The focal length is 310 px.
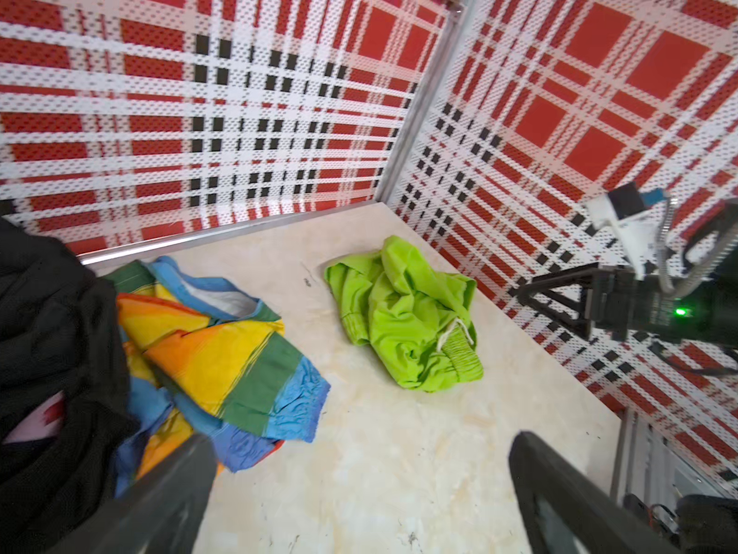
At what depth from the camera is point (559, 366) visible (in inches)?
26.30

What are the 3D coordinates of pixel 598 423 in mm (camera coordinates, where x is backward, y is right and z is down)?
(-600, 435, 259)

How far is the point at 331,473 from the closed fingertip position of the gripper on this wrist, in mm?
322

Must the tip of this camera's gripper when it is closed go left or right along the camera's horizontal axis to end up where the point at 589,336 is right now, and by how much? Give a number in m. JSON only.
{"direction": "right", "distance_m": 0.218}

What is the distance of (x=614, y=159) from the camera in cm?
56.6

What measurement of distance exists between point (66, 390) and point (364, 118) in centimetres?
64.5

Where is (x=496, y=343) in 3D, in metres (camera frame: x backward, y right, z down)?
(-0.643, 0.261, 0.127)

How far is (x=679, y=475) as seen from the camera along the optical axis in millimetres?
588

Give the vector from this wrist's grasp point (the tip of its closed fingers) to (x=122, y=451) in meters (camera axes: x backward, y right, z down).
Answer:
(-0.167, -0.209, 0.090)

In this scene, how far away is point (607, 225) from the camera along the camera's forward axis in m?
0.330

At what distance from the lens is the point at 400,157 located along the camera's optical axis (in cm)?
82.8

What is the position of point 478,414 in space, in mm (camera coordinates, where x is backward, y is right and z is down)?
(-505, 175, 206)

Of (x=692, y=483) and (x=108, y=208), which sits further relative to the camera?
(x=692, y=483)

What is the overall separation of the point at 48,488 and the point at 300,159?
572mm

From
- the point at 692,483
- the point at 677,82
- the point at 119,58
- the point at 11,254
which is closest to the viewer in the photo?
the point at 11,254

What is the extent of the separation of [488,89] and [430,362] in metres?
0.553

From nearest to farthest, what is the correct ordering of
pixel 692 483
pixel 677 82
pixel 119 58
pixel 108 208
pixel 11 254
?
1. pixel 11 254
2. pixel 119 58
3. pixel 108 208
4. pixel 677 82
5. pixel 692 483

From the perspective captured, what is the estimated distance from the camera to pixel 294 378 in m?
0.414

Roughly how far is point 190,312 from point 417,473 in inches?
14.07

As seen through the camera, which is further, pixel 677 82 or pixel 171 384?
pixel 677 82

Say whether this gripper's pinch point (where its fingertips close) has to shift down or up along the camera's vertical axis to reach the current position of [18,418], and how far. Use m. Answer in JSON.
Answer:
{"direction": "down", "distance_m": 0.045}

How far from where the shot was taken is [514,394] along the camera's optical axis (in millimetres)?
565

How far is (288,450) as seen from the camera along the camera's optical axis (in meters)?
0.366

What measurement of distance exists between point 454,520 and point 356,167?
26.48 inches

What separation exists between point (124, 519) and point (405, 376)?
0.419 m

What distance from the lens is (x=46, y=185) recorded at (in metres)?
0.376
